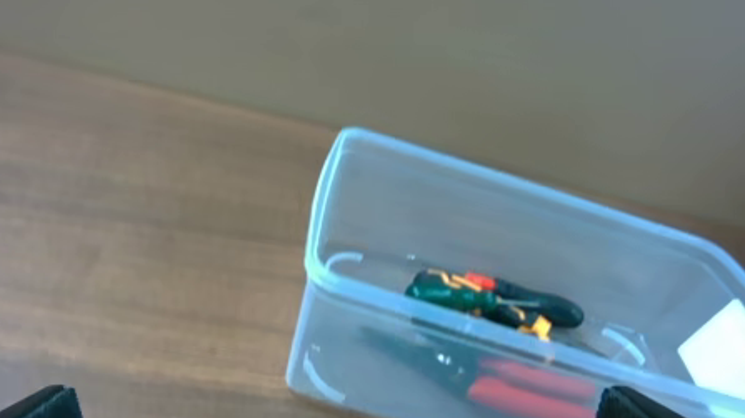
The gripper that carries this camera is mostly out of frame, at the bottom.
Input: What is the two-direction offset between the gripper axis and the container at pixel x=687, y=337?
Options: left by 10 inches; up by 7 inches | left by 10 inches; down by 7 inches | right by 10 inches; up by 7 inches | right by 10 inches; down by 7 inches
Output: right by 10 inches; down by 7 inches
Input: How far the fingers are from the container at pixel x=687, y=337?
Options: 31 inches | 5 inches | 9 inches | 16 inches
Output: 16 inches
